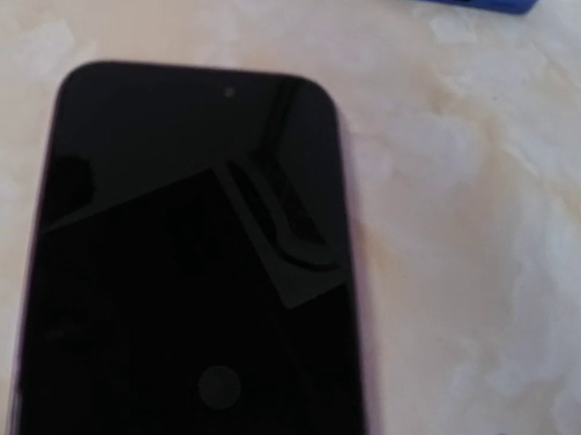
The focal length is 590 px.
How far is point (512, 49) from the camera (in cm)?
18.9
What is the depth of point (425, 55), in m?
0.180
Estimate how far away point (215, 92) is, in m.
0.149
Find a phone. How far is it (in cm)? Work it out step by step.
Location: (190, 322)
Endpoints: (31, 259), (350, 259)
Span in pixels = 350 - 31 = 319 px
Actual span ~ 7.1 cm
Depth = focal length * actual span / span in pixels = 590 * 7.1 / 319 = 13.1 cm
